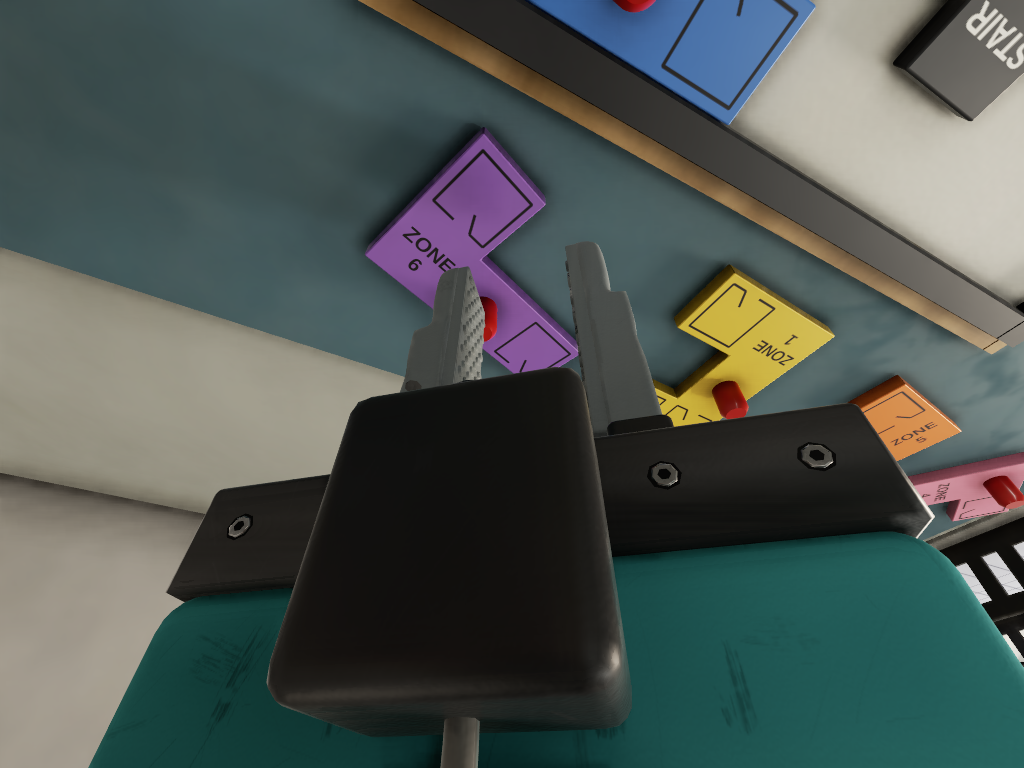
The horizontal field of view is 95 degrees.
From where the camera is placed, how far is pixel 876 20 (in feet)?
0.471

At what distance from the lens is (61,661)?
311mm

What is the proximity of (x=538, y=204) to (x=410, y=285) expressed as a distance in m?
0.067

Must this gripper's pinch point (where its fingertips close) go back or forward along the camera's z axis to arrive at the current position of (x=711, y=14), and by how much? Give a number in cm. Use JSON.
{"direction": "back", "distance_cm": 1.9}

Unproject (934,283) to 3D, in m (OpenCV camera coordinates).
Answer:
(0.181, -0.043, 0.201)

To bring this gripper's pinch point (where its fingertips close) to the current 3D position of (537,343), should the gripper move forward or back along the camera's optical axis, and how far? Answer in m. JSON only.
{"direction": "forward", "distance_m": 0.078}

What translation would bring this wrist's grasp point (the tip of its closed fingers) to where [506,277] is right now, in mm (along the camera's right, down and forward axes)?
(-6, -14, 56)

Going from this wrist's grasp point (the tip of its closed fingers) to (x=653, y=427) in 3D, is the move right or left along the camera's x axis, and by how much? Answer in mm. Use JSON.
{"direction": "right", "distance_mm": 23}

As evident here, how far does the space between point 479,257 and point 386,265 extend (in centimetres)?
4.0

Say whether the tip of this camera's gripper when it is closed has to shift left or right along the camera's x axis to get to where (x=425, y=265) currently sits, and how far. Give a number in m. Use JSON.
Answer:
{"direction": "left", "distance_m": 0.041}

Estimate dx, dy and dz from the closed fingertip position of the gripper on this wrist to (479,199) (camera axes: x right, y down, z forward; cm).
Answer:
(-1.6, -3.7, 2.6)

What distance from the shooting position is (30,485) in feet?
1.196

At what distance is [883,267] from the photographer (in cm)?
19.6

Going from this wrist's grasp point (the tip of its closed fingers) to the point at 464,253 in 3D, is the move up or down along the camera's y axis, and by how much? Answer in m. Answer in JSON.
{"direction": "up", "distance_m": 0.021}

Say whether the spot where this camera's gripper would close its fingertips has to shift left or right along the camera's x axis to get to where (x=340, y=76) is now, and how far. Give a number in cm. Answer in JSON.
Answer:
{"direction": "left", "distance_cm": 6.2}

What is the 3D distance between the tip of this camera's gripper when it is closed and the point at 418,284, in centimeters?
7.1

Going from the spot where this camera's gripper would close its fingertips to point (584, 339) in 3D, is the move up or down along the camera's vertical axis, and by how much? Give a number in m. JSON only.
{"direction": "down", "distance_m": 0.023}

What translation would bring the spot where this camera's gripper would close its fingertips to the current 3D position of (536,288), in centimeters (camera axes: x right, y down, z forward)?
(0.8, -1.1, 6.4)

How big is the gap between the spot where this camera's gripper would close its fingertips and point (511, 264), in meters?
0.059

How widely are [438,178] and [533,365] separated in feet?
0.338
